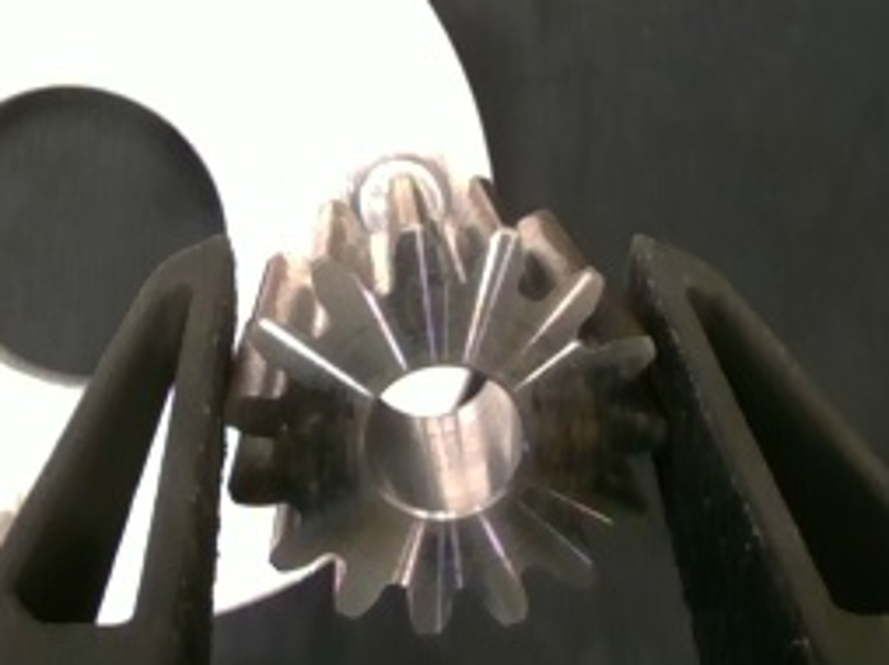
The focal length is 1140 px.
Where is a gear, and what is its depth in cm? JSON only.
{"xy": [442, 425], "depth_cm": 10.9}
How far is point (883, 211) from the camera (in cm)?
19.0
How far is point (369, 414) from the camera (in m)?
0.105
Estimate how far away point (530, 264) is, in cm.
10.5
